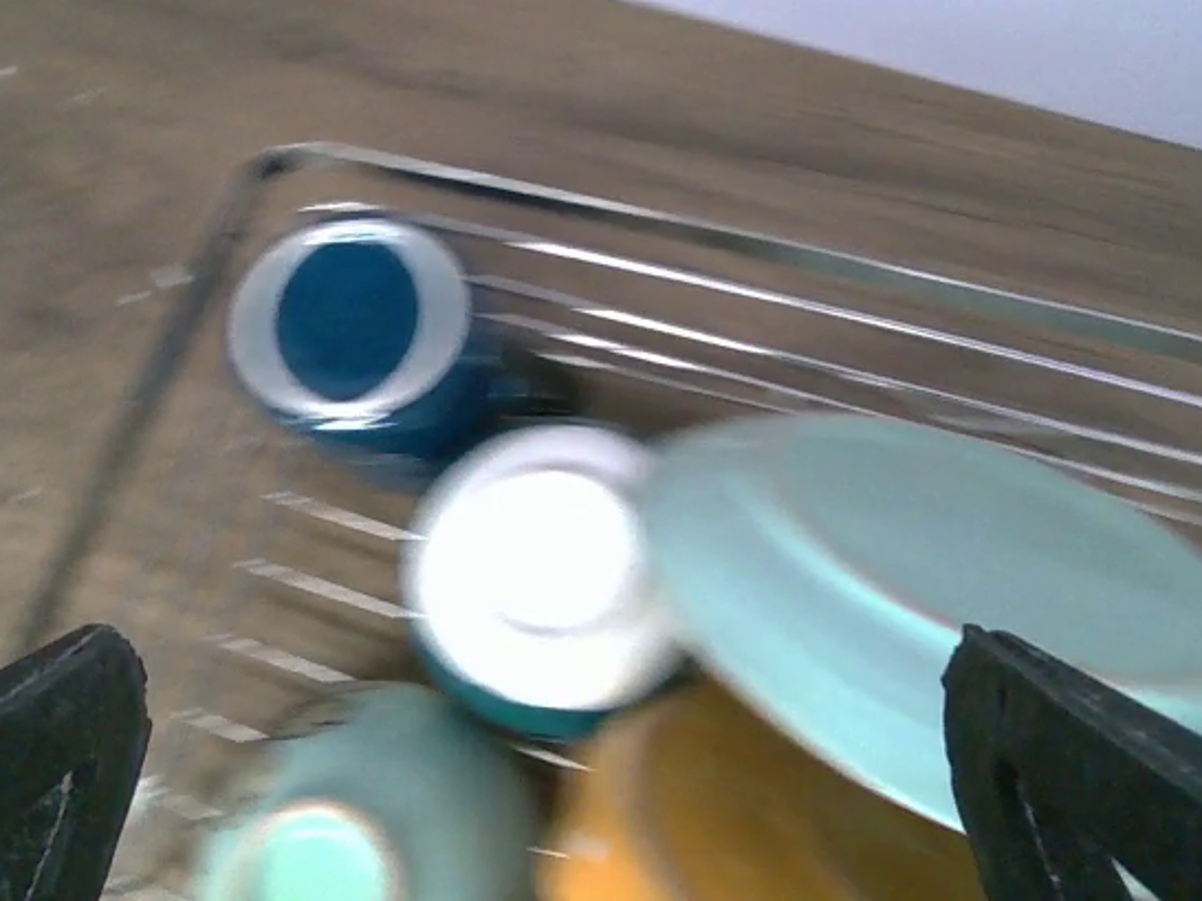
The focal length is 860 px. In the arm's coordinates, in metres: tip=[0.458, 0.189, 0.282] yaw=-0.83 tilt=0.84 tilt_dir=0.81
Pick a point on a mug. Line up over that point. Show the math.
Mug: pixel (348, 324)
Where the gripper would land: (591, 716)
Gap right in the image ≈ -0.076 m
Gap up in the image ≈ 0.120 m
Image right, in the arm's axes = (cos(yaw), sin(yaw)) = (cos(-0.83), sin(-0.83)) = (0.675, -0.738)
Image up, in the arm's axes = (-sin(yaw), cos(yaw)) = (0.738, 0.675)
Move = gap right × image right + gap up × image up = -0.076 × (0.675, -0.738) + 0.120 × (0.738, 0.675) = (0.037, 0.137) m
Goal = tip + move = (0.458, 0.189) + (0.037, 0.137) = (0.495, 0.326) m
Length of the move = √(0.037² + 0.137²) = 0.142 m
Lined up to begin with (within 0.02 m)? 0.142 ≥ 0.02, so no
